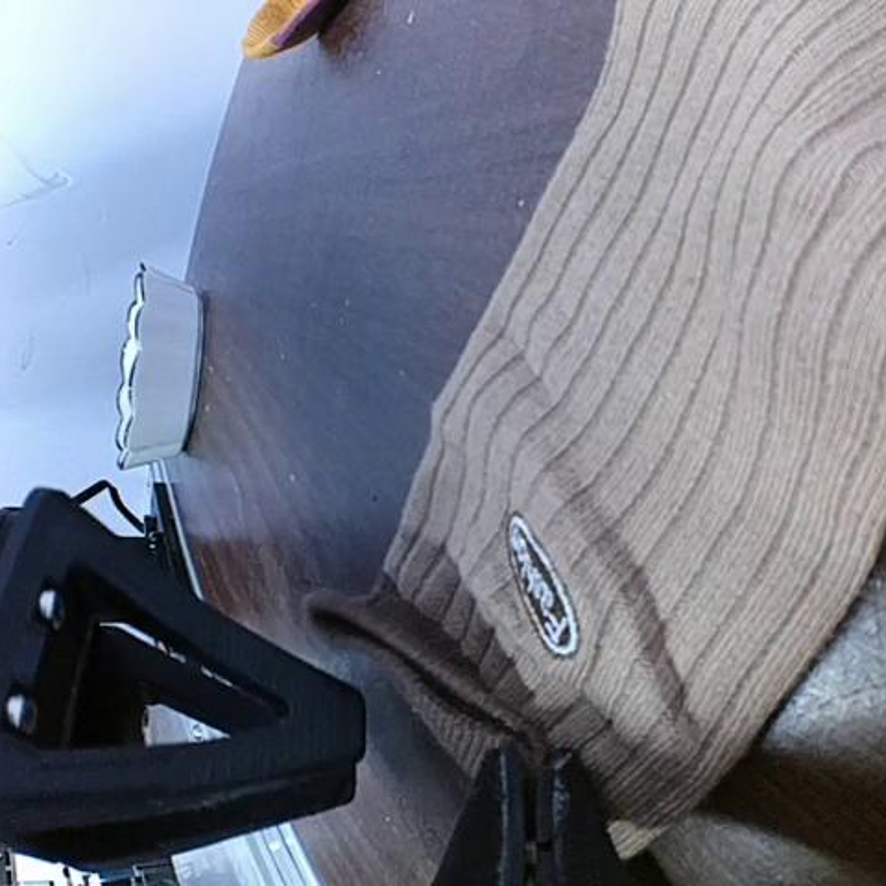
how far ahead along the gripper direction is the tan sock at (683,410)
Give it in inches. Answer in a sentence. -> The approach depth from the fingertips to the tan sock at (683,410) is about 0.3 in.
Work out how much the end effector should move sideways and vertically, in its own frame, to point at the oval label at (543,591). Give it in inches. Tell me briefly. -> It's 0.1 in to the right and 1.2 in up.
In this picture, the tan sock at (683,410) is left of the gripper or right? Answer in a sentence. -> To center on the tan sock at (683,410), the arm must translate right.
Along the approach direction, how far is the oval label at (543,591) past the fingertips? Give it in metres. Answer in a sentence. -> Counting only the direction the gripper points, the oval label at (543,591) is ahead of the jaw tips by 0.011 m.
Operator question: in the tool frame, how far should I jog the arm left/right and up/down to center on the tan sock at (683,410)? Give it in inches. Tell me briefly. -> Move 0.7 in to the right and 2.4 in up.
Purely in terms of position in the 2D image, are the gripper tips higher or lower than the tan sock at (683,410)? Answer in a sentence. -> The gripper tips are lower in the 2D image.
